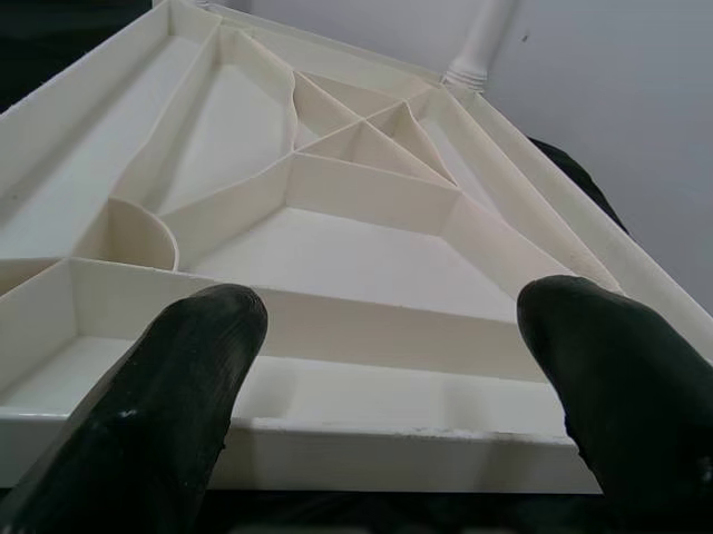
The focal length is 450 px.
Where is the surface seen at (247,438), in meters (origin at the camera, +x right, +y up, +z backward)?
(-0.024, -0.041, -0.101)

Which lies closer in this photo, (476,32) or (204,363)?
(204,363)

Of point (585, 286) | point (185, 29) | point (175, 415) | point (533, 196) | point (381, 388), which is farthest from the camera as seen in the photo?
point (185, 29)

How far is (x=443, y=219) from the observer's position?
0.824ft

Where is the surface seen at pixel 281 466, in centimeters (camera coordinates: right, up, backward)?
(-1.9, -5.2, -11.2)

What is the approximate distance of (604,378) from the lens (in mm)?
71

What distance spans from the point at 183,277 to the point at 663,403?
0.116 m

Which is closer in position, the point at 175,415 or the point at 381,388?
the point at 175,415

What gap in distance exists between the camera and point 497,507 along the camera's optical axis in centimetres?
13.0

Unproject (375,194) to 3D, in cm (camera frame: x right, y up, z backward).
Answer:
(1.0, 3.5, -23.8)

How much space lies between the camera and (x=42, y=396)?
11.9cm

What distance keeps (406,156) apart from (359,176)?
1.85 inches

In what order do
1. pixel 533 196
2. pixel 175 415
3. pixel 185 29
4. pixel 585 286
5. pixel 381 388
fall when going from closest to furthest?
pixel 175 415, pixel 585 286, pixel 381 388, pixel 533 196, pixel 185 29

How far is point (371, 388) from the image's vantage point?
15.6 centimetres

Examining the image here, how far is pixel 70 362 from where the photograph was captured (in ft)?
0.423

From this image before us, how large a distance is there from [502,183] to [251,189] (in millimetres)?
185

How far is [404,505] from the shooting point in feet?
0.412

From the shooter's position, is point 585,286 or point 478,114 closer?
point 585,286

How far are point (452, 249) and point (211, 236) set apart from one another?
0.427 feet

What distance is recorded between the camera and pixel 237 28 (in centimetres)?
38.5

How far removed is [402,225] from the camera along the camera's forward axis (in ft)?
0.819

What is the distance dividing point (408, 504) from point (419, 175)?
0.588ft

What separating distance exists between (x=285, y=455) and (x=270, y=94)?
0.300 m
